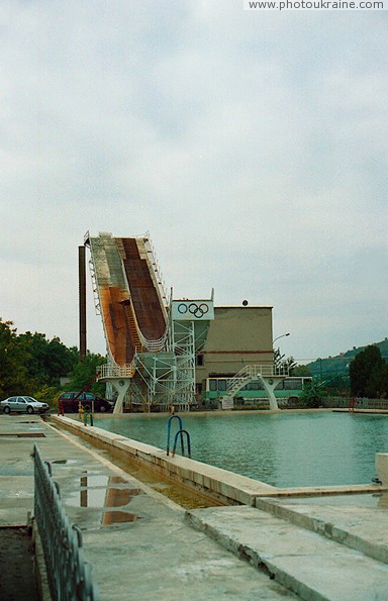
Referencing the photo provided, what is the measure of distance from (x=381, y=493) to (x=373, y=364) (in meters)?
44.5

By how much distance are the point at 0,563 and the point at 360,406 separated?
41960 millimetres

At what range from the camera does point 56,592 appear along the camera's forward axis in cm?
407

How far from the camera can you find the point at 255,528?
658 cm

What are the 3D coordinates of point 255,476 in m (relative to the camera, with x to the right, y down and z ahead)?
(1.14, 3.27, 13.58)

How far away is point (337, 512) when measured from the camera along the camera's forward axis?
271 inches

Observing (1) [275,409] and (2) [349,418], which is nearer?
(2) [349,418]

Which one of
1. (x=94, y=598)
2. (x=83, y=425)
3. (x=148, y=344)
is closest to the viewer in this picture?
(x=94, y=598)

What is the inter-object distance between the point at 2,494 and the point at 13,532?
104 inches

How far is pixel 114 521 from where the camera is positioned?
7710 mm

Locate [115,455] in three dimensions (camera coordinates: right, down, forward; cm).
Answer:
(-180, 356, 1683)

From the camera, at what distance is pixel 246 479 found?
30.5ft

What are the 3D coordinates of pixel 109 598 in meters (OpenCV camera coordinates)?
(-0.55, 1.95, 4.78)

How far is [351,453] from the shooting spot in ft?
59.2

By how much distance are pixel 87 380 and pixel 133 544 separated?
6013 cm

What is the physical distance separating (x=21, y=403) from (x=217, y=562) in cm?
4288

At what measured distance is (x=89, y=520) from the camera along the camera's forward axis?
7796 mm

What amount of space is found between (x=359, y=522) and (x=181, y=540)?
159 cm

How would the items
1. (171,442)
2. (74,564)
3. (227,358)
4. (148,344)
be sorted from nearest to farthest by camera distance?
(74,564) → (171,442) → (148,344) → (227,358)

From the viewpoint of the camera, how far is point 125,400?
54623mm

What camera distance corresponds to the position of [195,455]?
58.3 ft

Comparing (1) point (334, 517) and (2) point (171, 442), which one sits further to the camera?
(2) point (171, 442)

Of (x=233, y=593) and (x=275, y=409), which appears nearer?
(x=233, y=593)
